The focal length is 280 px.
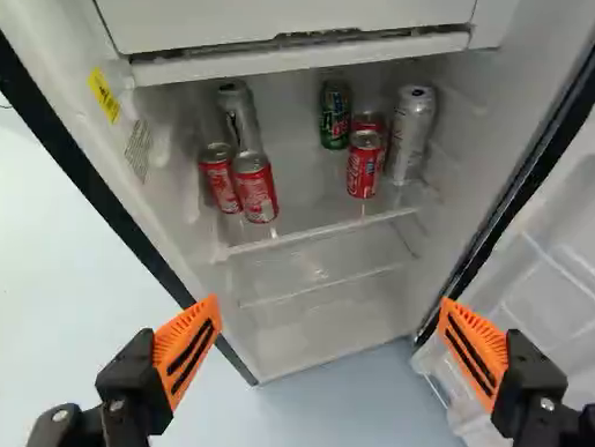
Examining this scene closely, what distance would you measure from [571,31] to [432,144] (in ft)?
0.761

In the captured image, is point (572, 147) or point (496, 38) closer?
point (572, 147)

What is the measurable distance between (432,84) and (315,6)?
0.269 meters

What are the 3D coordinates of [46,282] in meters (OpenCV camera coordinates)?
(-0.762, 0.183, 0.912)

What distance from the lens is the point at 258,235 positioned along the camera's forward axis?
0.475 metres

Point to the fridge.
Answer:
[208,287]

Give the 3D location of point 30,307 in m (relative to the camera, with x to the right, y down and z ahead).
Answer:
(-0.763, 0.245, 0.852)

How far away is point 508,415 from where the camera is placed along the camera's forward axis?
97mm

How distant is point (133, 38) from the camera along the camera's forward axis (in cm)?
23.6

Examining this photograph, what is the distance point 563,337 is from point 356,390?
18.14 inches

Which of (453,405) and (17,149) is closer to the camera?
(453,405)

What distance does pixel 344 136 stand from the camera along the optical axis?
573 mm

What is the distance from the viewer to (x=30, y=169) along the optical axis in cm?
140.2

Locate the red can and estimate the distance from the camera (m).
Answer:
(363, 166), 0.450 m

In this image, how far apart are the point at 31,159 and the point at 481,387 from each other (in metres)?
1.936

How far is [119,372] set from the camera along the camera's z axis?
0.112 m

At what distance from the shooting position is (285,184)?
0.616 metres

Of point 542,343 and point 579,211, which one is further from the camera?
point 542,343

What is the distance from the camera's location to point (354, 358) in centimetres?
65.4
